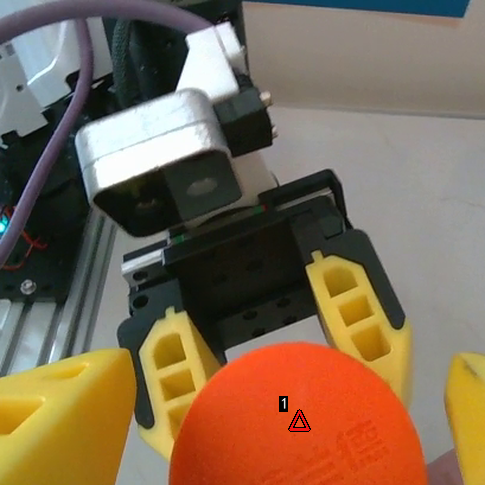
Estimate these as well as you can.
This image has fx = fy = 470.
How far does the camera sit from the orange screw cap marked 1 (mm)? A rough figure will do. about 85 mm
